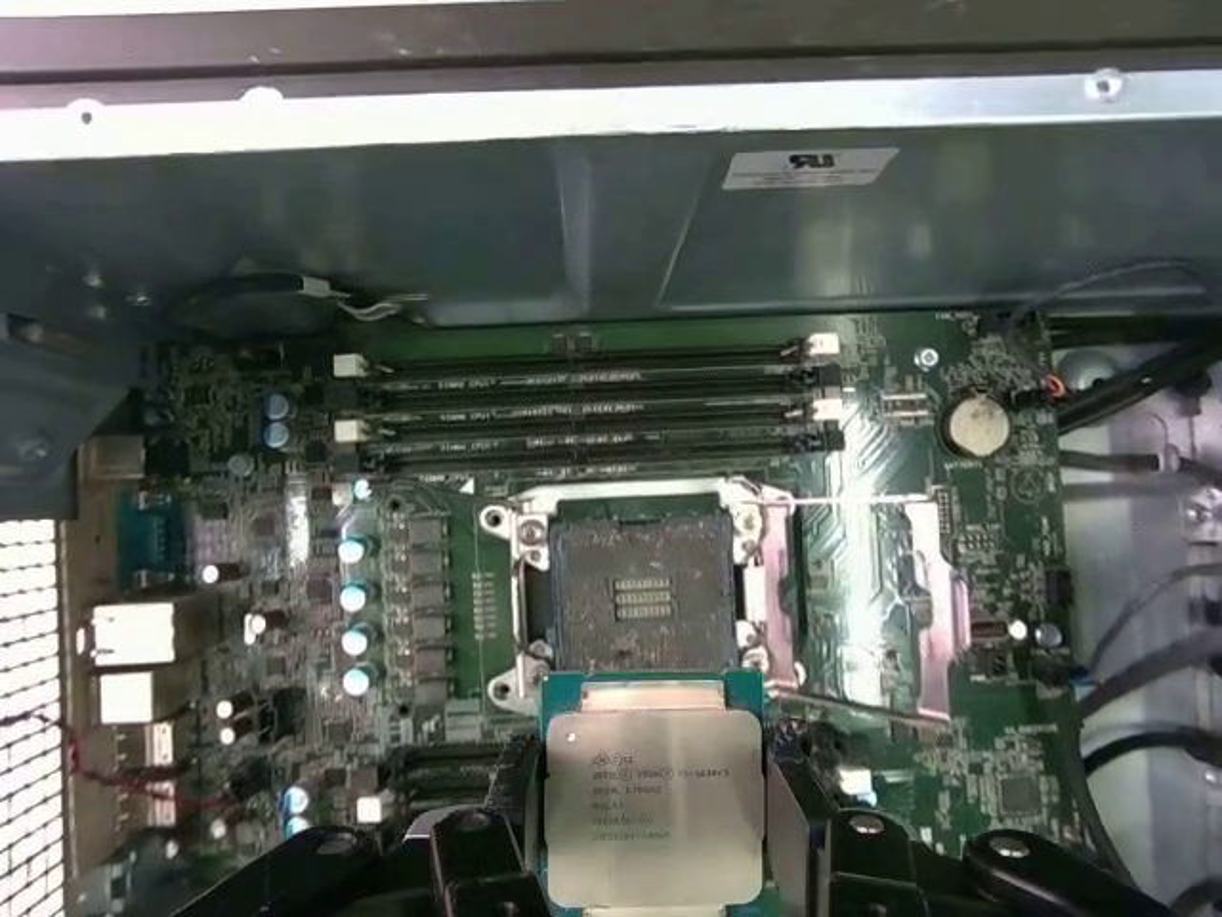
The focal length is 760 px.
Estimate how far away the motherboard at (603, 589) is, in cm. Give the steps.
Physical size ≈ 29.7 cm
Opposite edges: (115, 603), (1066, 576)
Apparent size = √((1066 - 115)² + (603 - 576)²) = 951 px
Depth = focal length · physical size / apparent size = 760 · 29.7 / 951 = 23.7 cm
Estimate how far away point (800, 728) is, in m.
0.242
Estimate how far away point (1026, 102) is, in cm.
10.3
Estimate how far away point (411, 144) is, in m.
0.101
